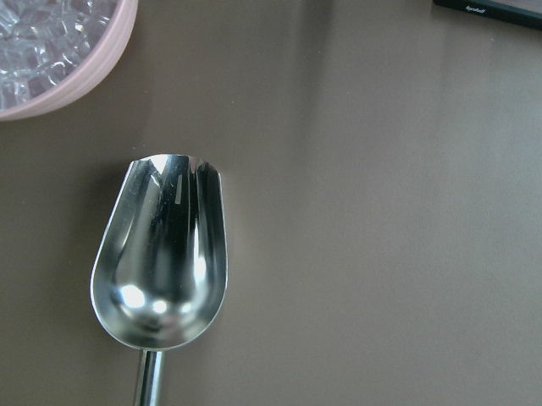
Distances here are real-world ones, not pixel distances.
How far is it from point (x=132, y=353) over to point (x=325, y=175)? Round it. The real-world distance between point (x=132, y=353) and point (x=325, y=175) is approximately 22 centimetres.
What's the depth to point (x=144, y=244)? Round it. The photo places point (x=144, y=244) at a depth of 30 centimetres.
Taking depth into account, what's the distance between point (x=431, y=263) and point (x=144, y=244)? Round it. Taking depth into account, point (x=431, y=263) and point (x=144, y=244) are 24 centimetres apart.
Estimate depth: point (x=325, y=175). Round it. In camera coordinates, point (x=325, y=175) has a depth of 33 centimetres.
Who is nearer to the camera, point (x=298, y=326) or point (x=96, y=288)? Of point (x=96, y=288) and point (x=298, y=326), the one nearer the lens is point (x=96, y=288).
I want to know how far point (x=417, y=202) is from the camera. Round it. Point (x=417, y=202) lies at roughly 33 centimetres from the camera.
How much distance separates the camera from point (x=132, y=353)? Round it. The distance between the lens and point (x=132, y=353) is 32 centimetres.
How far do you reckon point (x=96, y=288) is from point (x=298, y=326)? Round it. The straight-line distance between point (x=96, y=288) and point (x=298, y=326) is 16 centimetres.
